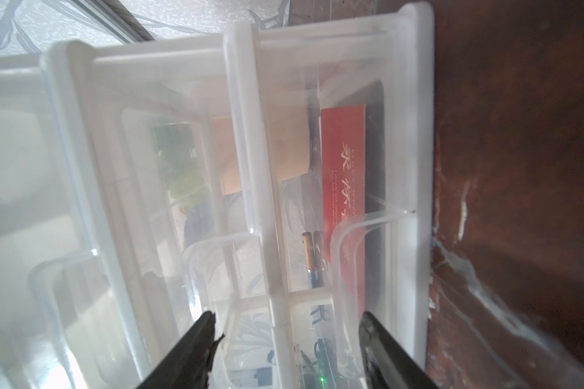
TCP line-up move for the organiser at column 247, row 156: left: 1.5 centimetres; up: 6.3 centimetres
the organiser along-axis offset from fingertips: 1.9 centimetres
